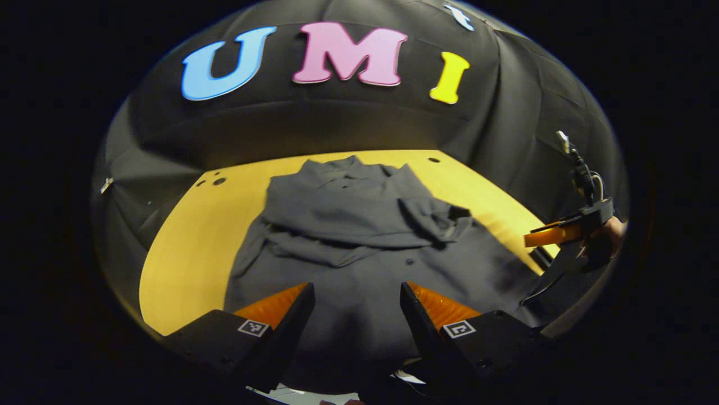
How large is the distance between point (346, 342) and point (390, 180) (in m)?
0.431

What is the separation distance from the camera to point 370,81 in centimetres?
45.2

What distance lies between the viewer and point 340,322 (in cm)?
17.2

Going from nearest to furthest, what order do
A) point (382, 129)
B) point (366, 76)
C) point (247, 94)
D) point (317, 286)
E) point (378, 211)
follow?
point (317, 286)
point (378, 211)
point (247, 94)
point (366, 76)
point (382, 129)

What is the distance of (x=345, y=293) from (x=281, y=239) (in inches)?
5.08

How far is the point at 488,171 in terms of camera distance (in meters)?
0.628

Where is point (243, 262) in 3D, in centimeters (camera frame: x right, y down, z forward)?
(-17.7, 9.9, 22.4)

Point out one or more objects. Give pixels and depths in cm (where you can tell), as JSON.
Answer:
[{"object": "dark grey buttoned shirt", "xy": [359, 247], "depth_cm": 26.0}, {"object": "yellow wooden table", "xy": [191, 241]}]

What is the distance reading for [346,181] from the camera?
0.485 meters

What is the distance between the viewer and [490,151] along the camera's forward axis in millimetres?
569

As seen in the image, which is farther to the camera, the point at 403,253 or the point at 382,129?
the point at 382,129

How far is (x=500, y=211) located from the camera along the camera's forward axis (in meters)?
0.417

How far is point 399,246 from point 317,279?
13.1 centimetres

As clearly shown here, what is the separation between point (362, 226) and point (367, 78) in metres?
0.530

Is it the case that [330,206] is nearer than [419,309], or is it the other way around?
[419,309]

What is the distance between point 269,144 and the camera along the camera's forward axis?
1.851 feet

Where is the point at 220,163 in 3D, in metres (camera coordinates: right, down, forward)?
(-0.557, -0.193, 0.550)

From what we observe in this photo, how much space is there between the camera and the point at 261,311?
79 mm
